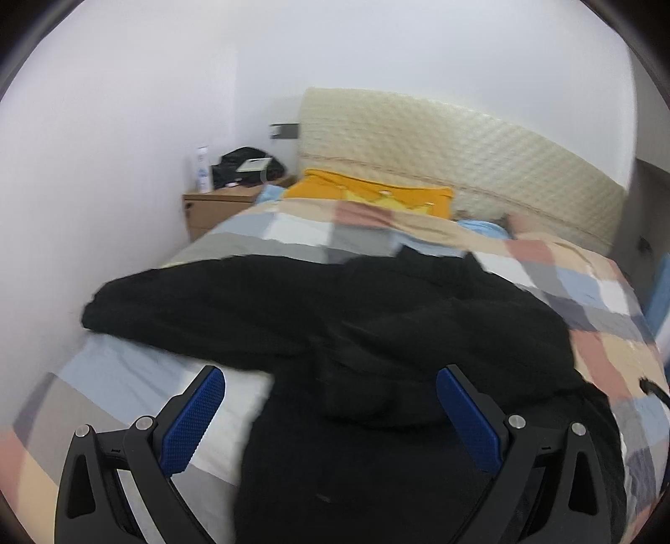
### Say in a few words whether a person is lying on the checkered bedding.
No, nobody is there.

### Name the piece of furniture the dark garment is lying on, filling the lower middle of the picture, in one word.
Bed

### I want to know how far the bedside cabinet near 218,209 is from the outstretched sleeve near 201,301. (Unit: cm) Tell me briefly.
approx 81.1 centimeters

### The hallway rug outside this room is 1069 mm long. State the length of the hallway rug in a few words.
1069 mm

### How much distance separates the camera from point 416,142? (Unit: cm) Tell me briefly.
Around 92.2 centimeters.

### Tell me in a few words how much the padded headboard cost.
Can't tell from the photo.

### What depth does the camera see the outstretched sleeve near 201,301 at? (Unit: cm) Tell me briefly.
Close to 37.3 centimeters.

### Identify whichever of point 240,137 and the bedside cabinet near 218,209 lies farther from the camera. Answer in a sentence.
It would be point 240,137.

